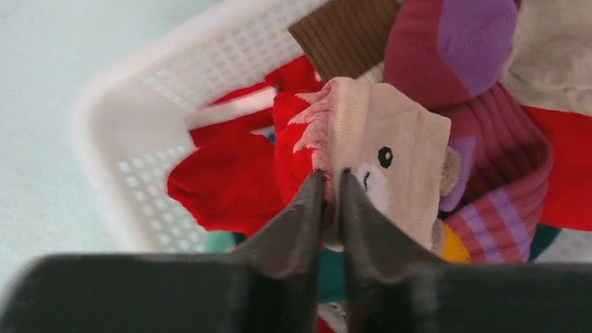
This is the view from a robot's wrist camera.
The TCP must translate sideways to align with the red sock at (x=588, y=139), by 15.1 cm right.
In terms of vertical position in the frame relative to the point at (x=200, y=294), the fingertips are further up.
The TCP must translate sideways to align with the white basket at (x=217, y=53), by 7.6 cm left.
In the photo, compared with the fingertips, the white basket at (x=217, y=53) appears higher.
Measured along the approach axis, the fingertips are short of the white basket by 12.2 cm.
